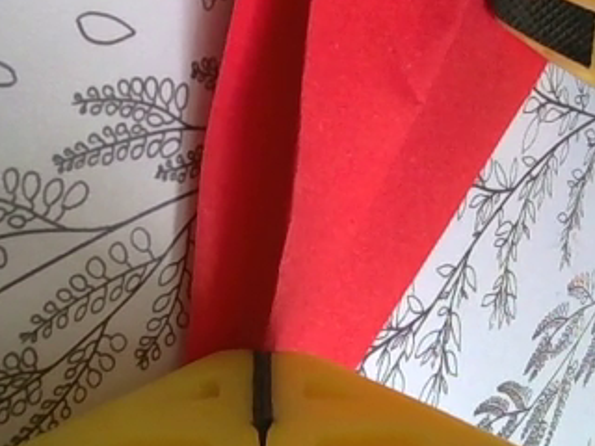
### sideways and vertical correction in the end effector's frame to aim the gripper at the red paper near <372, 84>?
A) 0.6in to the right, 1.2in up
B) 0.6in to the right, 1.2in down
A

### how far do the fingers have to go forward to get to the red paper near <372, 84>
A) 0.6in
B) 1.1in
B

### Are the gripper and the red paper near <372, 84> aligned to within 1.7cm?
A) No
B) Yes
A

